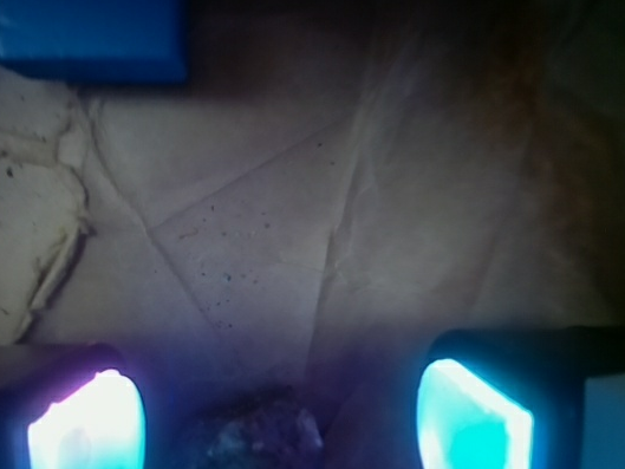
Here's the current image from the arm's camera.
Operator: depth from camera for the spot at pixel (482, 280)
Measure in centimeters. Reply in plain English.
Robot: Around 9 cm.
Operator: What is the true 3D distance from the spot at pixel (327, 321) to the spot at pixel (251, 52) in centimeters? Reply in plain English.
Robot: It's about 6 cm.
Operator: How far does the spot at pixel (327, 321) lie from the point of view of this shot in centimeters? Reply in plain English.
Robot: Depth: 9 cm.
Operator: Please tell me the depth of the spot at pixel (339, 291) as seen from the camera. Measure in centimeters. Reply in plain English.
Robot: I'd say 9 cm.
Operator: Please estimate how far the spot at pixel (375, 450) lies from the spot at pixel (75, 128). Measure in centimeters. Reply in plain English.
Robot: They're about 10 cm apart.
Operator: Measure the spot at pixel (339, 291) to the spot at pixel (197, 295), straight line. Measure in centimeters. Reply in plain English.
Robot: It comes to 3 cm.
